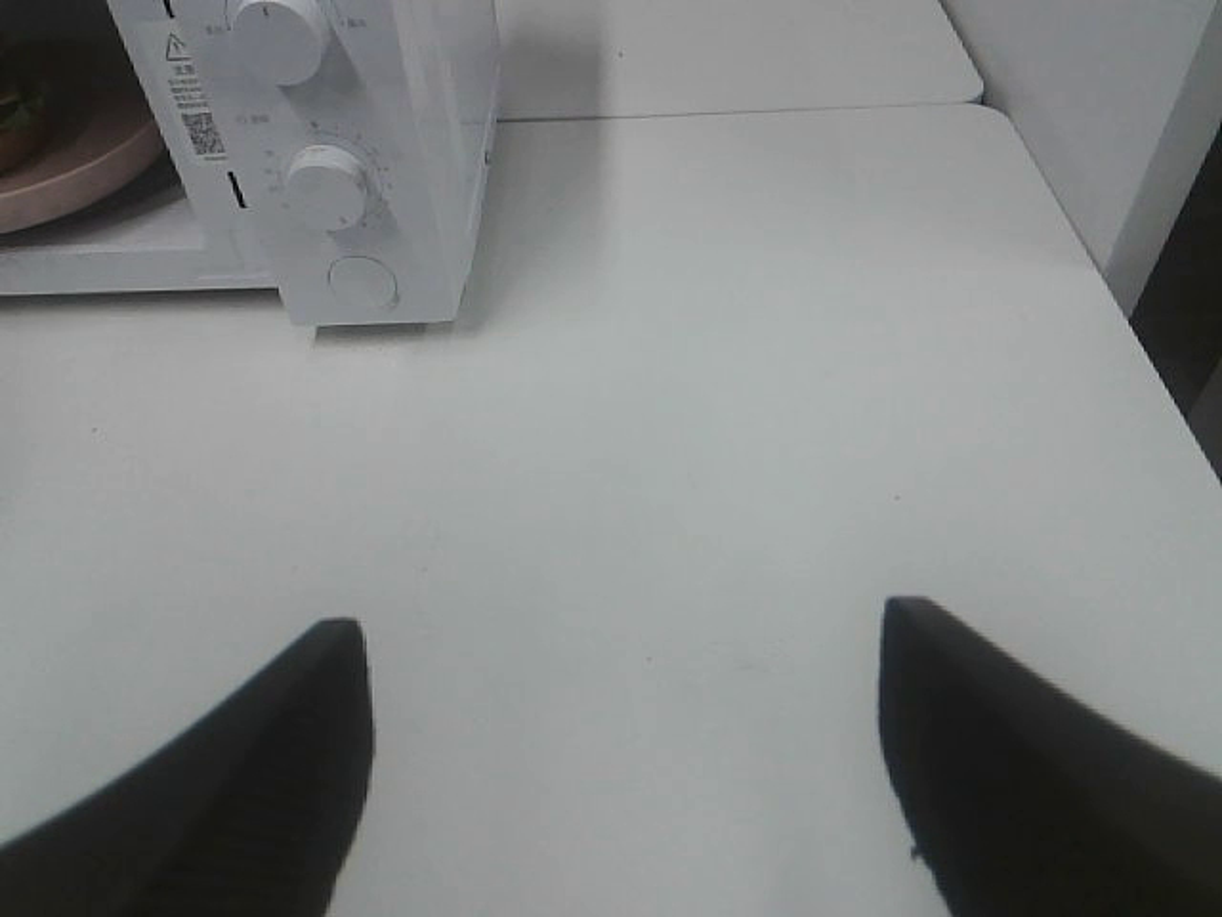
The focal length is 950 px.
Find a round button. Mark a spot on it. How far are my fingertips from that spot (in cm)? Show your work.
Where the fingertips would meet: pixel (612, 672), depth ≈ 12.0 cm
Round button: pixel (365, 281), depth ≈ 49.1 cm
Forward = object depth − fingertip depth = 49.1 − 12.0 = 37.1 cm
Right of the fingertips ≈ -12.6 cm
Down from the fingertips ≈ -10.4 cm
Total distance = √(forward² + right² + down²) = √(37.1² + (-12.6)² + (-10.4)²) = 40.5 cm
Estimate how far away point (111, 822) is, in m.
0.075
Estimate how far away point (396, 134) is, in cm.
43.0
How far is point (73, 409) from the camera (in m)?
0.473
